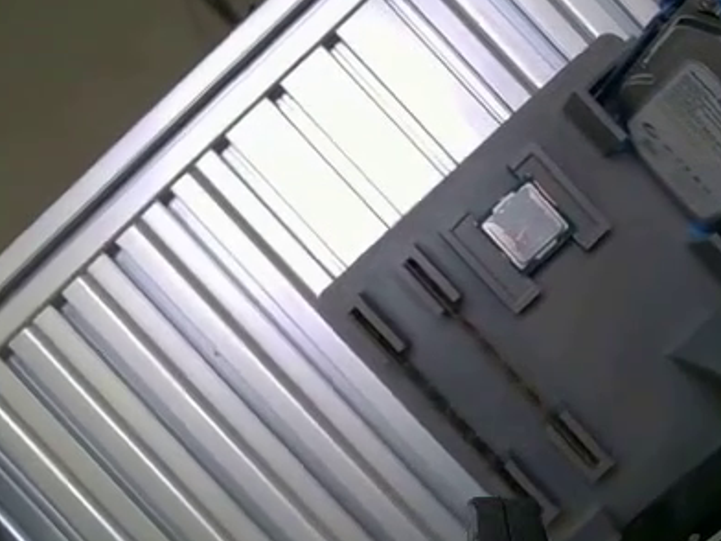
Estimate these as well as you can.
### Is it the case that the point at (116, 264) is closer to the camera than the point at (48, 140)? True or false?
True.

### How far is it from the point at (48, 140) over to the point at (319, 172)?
940 mm.

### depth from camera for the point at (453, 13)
376 mm.

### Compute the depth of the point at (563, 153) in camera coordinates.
360 mm.

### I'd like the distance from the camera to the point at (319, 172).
384 mm.

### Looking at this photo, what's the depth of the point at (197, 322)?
393 mm.

